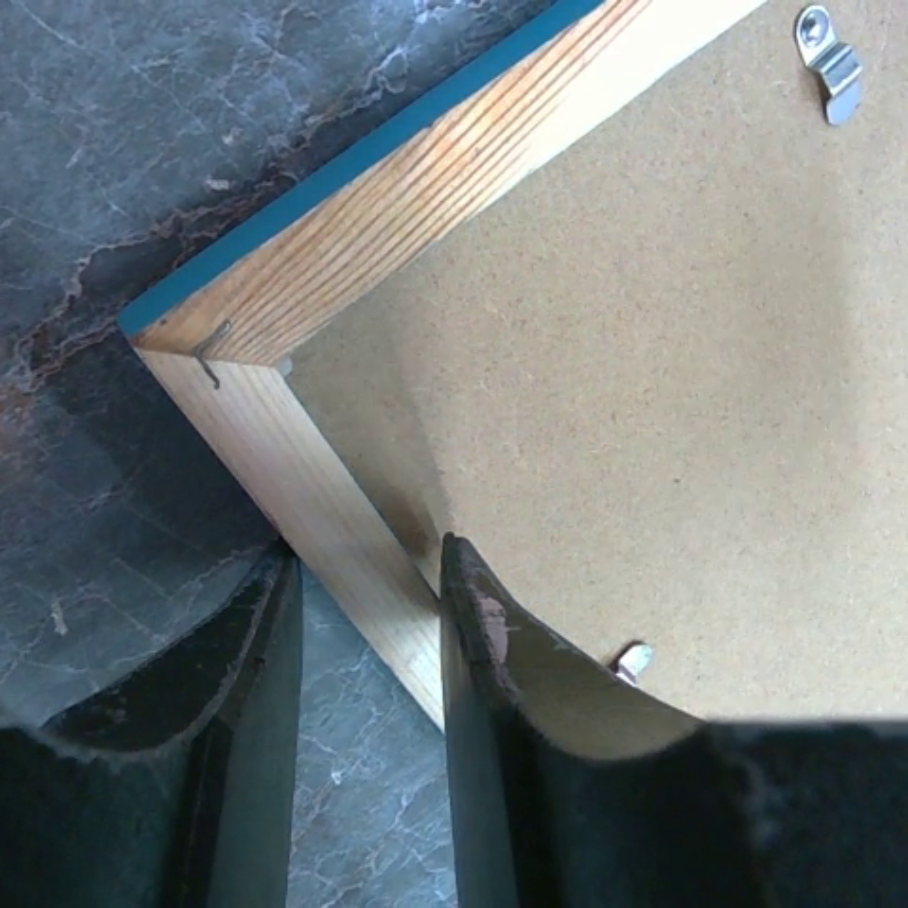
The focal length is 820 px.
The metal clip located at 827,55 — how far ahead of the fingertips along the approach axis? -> 2.8 inches
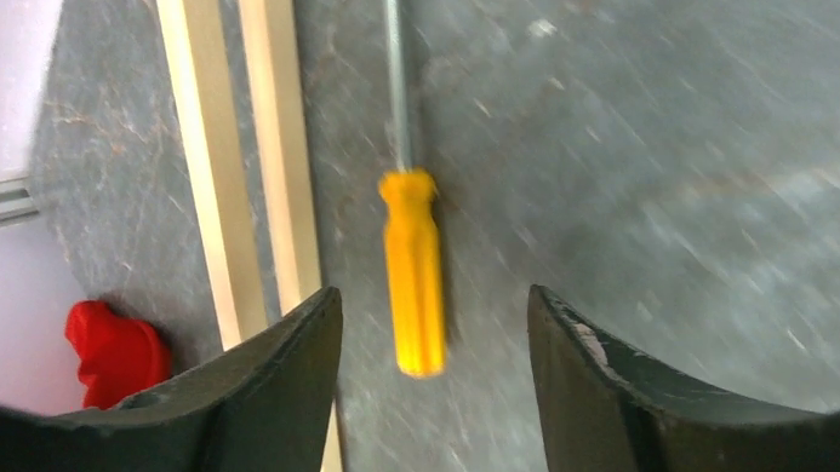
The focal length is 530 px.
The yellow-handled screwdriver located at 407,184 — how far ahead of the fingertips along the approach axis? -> 1.3 inches
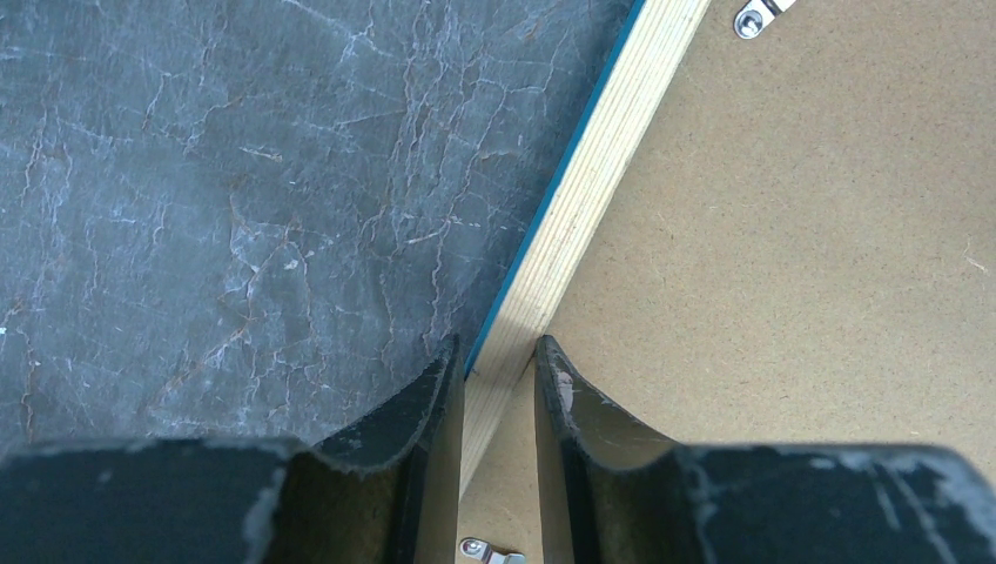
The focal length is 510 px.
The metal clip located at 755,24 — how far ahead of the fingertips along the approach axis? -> 2.1 inches
